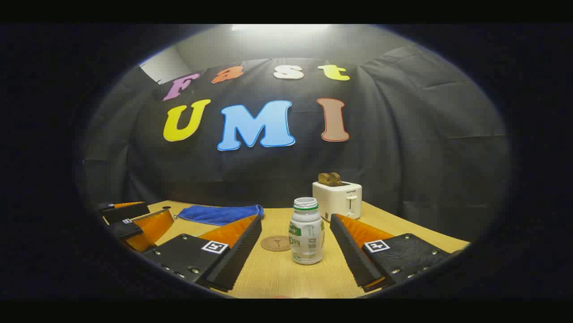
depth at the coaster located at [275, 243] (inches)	12.6
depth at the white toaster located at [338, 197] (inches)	16.0
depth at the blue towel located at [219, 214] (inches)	18.1
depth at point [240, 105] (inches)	23.7
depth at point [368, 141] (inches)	24.1
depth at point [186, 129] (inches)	23.3
